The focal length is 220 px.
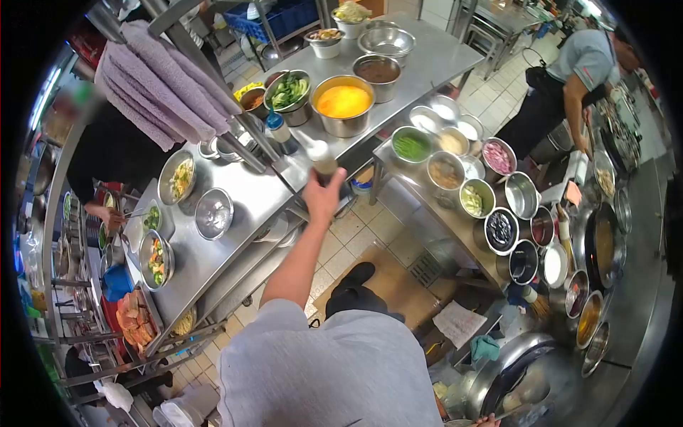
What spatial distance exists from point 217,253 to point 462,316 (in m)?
1.009

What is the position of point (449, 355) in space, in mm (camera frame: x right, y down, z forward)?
(382, 489, 650)

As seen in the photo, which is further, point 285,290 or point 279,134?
point 279,134

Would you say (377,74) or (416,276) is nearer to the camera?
(377,74)

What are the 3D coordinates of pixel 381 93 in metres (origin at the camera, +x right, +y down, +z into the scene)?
(0.116, -0.468, 0.668)

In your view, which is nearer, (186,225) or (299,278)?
(299,278)

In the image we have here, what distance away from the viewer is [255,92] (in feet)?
2.248

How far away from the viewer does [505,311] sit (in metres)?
0.619

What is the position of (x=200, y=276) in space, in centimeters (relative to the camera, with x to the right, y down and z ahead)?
(-54.2, 18.6, 65.0)

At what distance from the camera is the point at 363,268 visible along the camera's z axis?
1.434m

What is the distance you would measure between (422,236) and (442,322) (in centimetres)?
54.0

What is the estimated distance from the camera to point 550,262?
0.537 metres

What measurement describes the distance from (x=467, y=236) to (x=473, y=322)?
1.151ft

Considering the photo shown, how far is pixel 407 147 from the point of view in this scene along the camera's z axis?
71.4 cm

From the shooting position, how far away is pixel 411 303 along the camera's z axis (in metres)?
1.388

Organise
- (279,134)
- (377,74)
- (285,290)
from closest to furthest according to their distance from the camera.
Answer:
1. (285,290)
2. (279,134)
3. (377,74)

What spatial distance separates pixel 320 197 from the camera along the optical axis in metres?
0.502

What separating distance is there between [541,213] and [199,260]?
4.515 feet

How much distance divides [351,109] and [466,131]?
0.446 m

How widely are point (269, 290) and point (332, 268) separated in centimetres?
108.4

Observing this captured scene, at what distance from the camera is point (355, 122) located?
2.156ft

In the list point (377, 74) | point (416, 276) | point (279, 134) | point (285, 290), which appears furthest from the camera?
point (416, 276)

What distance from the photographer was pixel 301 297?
43.3cm
